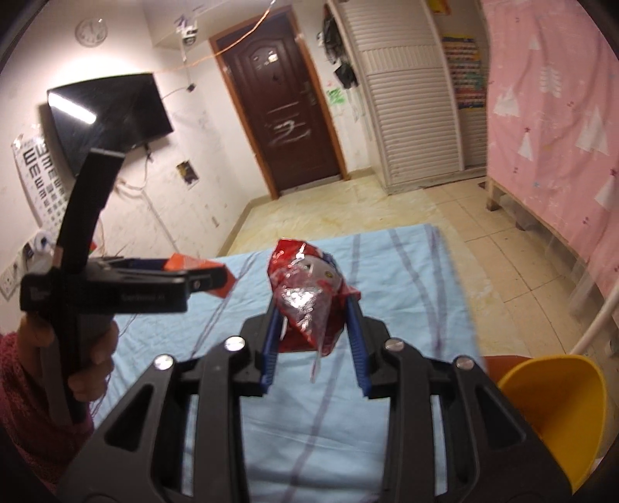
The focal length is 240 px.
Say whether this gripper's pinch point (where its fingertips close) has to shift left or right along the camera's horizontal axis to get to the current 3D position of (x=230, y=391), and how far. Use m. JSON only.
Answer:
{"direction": "left", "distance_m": 0.025}

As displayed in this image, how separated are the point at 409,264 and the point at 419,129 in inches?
71.73

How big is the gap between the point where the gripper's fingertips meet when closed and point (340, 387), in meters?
0.091

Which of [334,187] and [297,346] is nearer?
[297,346]

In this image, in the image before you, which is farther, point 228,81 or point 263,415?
point 228,81

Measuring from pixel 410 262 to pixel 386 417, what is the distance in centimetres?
16.8

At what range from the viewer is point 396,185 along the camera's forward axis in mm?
1922

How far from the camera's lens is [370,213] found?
183.8cm

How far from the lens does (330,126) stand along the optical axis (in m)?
2.210

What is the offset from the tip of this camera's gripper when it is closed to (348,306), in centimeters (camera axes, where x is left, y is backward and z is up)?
(-1.5, 2.1, 0.7)

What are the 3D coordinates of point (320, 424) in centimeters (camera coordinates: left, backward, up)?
(-0.5, -14.3, -13.7)

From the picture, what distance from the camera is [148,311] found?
110mm

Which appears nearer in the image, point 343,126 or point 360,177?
point 343,126

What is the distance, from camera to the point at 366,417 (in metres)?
0.139

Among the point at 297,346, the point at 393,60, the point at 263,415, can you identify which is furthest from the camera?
the point at 393,60

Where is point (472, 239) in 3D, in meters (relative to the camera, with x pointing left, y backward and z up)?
(-0.974, -1.235, 0.026)

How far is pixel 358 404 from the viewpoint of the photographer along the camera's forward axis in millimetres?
150

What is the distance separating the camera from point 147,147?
4.006 ft

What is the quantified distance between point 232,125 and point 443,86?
2.072m

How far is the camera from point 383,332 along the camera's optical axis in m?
0.089

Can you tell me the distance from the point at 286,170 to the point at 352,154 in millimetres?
750

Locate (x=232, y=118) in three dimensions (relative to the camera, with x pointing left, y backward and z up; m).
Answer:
(0.864, -2.174, 1.332)

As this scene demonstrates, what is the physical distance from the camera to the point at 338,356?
0.631 feet

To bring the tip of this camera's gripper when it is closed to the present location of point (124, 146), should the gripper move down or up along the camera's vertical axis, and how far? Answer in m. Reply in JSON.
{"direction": "up", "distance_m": 0.602}

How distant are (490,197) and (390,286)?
64.17 inches

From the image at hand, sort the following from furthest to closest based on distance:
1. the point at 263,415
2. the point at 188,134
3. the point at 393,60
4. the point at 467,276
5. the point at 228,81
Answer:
the point at 228,81
the point at 188,134
the point at 393,60
the point at 467,276
the point at 263,415

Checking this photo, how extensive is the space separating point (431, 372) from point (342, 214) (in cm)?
192.5
